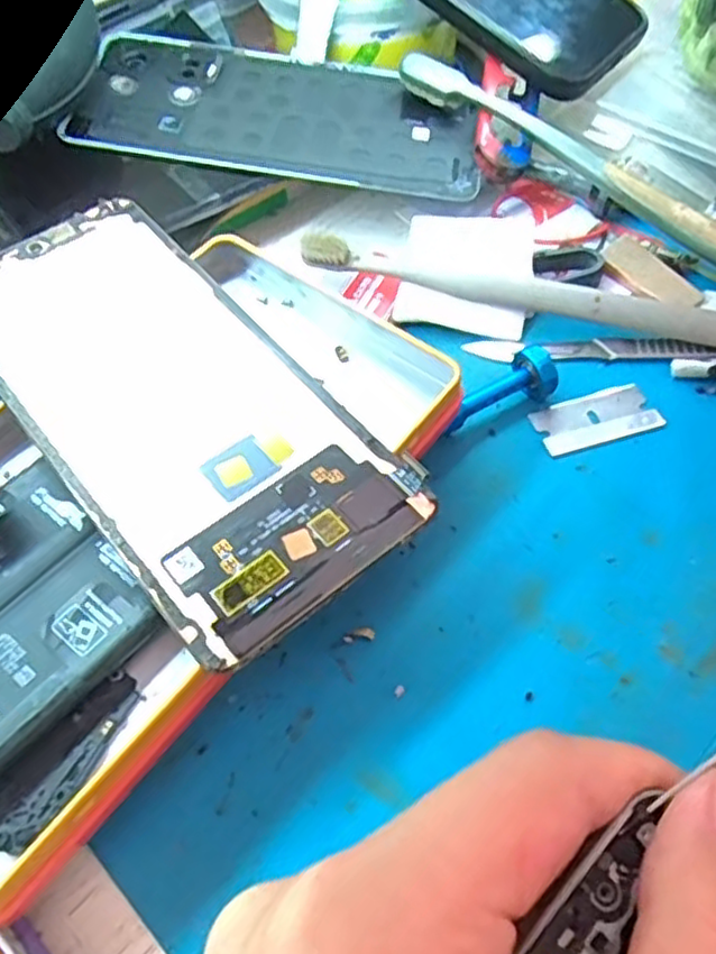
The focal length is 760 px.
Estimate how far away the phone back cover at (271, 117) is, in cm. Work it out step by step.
Endpoints: (68, 112), (482, 173)
Physical size ≈ 16.2 cm
Size in pixels = √((482 − 68)² + (173 − 112)²) = 418 px
Depth = focal length × physical size ÷ size in pixels = 760 × 16.2 ÷ 418 = 29.5 cm
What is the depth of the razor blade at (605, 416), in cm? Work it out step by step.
Endpoints: (542, 443), (657, 410)
Physical size ≈ 3.8 cm
Size in pixels = √((657 − 542)² + (443 − 410)²) = 120 px
Depth = focal length × physical size ÷ size in pixels = 760 × 3.8 ÷ 120 = 24.1 cm
